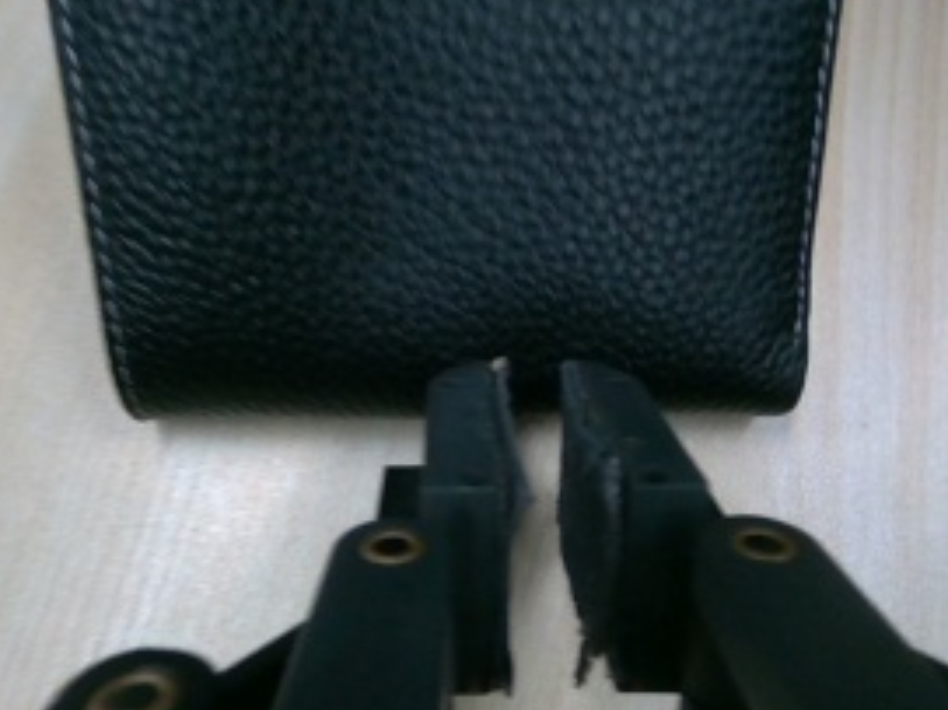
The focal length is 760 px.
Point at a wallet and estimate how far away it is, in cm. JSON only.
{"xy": [446, 159], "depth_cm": 11.3}
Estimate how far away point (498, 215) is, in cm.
11.0
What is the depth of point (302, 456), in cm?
12.1
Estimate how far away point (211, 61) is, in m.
0.093
